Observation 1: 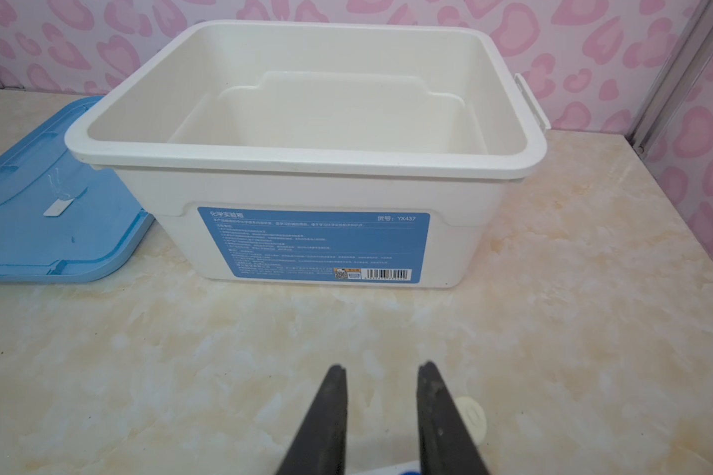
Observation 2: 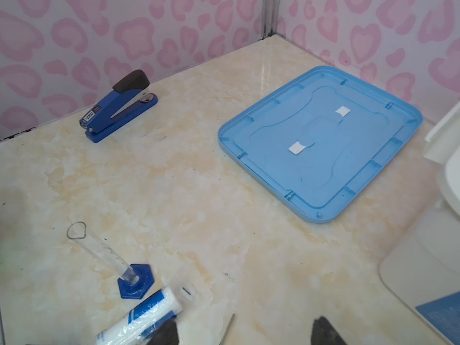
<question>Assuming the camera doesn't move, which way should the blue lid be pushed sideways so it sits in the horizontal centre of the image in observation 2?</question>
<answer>left</answer>
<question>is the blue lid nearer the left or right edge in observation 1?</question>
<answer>left</answer>
